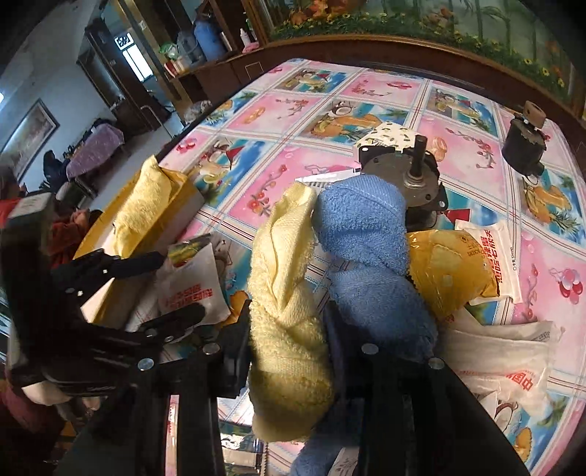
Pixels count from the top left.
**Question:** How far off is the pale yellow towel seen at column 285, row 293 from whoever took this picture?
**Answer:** 10.5 cm

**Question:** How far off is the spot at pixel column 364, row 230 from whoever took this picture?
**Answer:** 13.5 cm

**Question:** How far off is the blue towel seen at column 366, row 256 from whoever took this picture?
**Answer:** 13.6 cm

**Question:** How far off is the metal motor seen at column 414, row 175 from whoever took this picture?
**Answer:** 13.2 cm

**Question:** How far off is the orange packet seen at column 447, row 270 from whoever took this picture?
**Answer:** 10.8 cm

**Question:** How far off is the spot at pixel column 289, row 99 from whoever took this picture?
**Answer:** 35.6 cm

